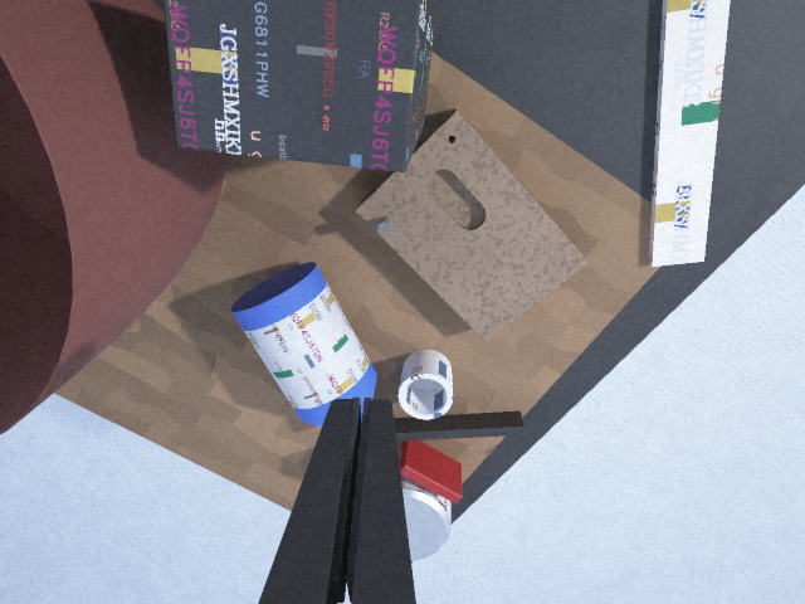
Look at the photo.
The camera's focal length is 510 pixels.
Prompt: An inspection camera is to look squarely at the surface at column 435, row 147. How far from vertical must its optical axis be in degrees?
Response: 0

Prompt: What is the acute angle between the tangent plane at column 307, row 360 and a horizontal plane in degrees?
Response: 16

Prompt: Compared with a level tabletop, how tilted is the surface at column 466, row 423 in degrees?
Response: 88

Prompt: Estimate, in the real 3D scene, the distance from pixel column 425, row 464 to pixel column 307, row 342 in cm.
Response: 15.5

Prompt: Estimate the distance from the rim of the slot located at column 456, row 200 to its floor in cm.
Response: 0.8

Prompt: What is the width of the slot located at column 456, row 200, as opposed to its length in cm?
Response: 2.0

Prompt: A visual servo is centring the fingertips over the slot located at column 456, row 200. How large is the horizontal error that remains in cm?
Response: 2.6

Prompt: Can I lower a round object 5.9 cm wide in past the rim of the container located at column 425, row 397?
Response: no

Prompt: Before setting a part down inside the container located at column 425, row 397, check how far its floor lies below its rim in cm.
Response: 3.1

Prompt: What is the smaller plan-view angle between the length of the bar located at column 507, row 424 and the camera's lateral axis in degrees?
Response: 7

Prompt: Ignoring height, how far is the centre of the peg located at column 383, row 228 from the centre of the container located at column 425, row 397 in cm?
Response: 13.1

